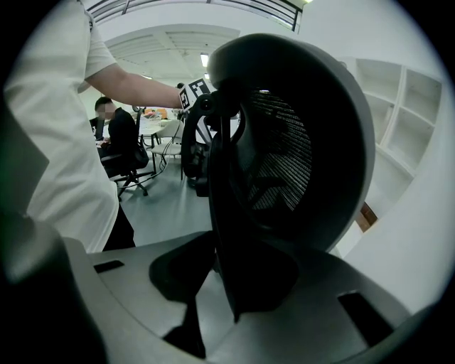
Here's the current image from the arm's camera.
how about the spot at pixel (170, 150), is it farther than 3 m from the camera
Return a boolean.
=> false
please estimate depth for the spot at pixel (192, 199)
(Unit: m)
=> 1.32 m
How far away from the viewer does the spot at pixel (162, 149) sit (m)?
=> 1.33 m
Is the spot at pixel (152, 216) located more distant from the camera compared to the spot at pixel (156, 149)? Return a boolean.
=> false
